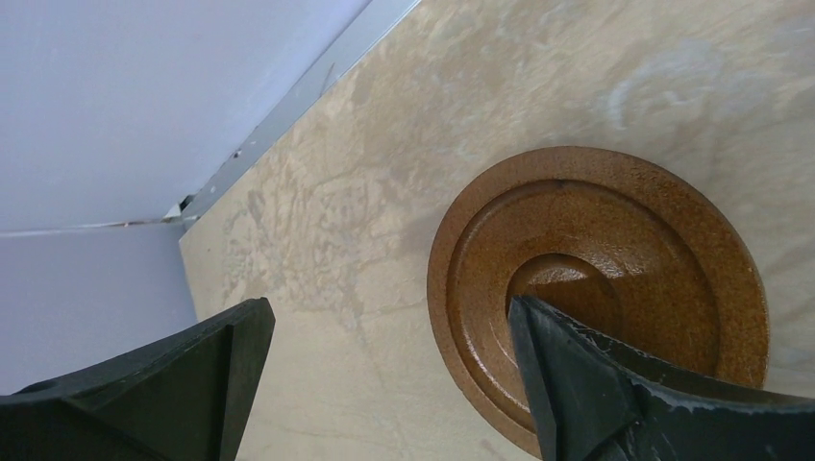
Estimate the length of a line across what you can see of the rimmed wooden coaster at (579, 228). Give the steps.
True size ≈ 11.0 cm
Opposite edges: (434, 335), (739, 239)
Size in the image = √((739 − 434)² + (335 − 239)²) = 320 px
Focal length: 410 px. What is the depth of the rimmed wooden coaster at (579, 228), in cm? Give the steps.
Depth = focal length × true size / size in the image = 410 × 11.0 / 320 = 14.1 cm
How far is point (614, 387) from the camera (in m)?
0.07
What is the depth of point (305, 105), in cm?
24.9
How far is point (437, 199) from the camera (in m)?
0.18
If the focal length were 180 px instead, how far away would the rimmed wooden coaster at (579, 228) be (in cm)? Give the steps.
Depth = focal length × true size / size in the image = 180 × 11.0 / 320 = 6.2 cm
